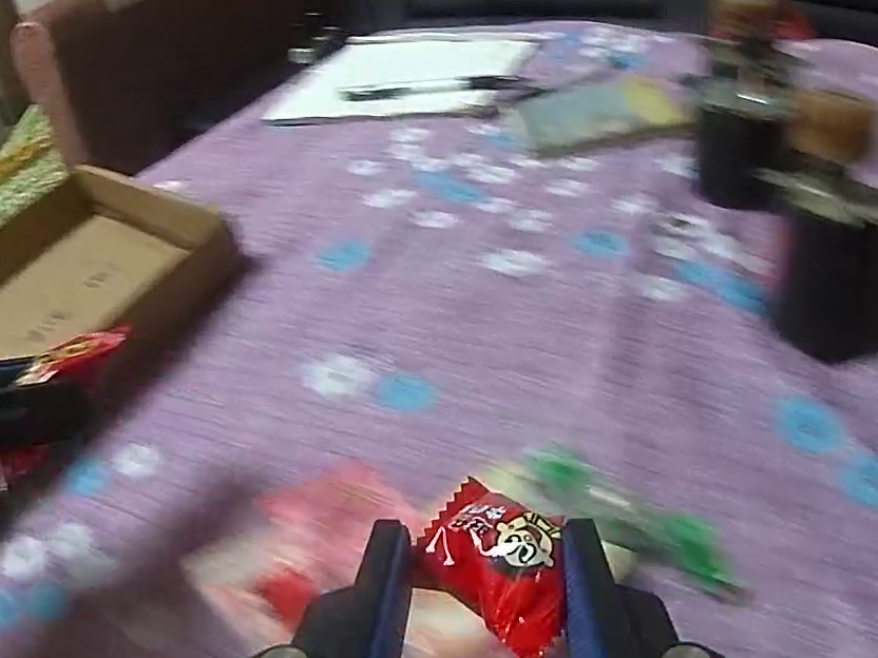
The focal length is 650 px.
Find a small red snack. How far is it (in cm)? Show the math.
Position in the image: (491, 550)
Edges: (470, 605), (548, 518)
Size in the image = sqrt((548 - 470)^2 + (605 - 518)^2) = 117 px
Physical size ≈ 2.2 cm
Depth = focal length * physical size / size in the image = 650 * 2.2 / 117 = 12.2 cm
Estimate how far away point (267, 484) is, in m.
0.225
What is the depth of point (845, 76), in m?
0.398
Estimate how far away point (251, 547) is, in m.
0.193
